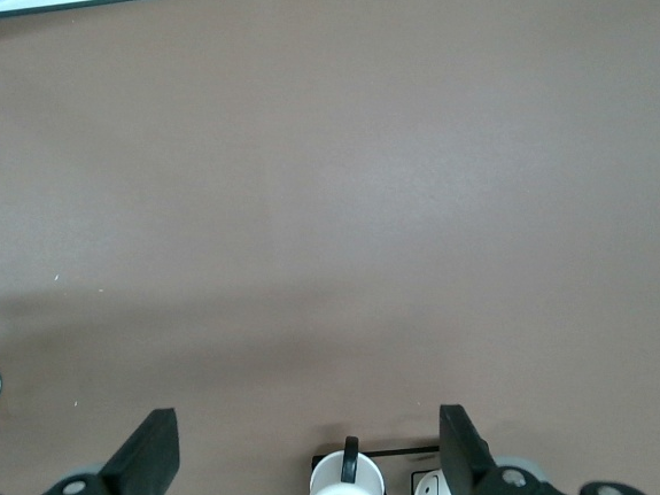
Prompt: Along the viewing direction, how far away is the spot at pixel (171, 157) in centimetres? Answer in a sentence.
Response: The image puts the spot at pixel (171, 157) at a depth of 61.9 centimeters.

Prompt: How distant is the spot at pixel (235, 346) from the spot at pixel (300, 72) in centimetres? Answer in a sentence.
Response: The 3D distance between the spot at pixel (300, 72) and the spot at pixel (235, 346) comes to 38.8 centimeters.

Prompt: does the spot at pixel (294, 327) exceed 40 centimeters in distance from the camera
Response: yep

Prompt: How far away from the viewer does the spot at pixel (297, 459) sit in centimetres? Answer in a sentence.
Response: Relative to the camera, the spot at pixel (297, 459) sits at a depth of 64.1 centimeters.

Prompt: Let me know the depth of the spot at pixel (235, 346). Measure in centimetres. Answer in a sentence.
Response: Measured from the camera, the spot at pixel (235, 346) is 63.3 centimeters away.

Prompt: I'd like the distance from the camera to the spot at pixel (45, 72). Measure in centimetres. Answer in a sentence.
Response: From where the picture was taken, the spot at pixel (45, 72) is about 62.1 centimeters away.

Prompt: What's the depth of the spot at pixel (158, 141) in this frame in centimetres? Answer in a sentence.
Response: Along the camera's viewing axis, the spot at pixel (158, 141) is 61.8 centimeters out.

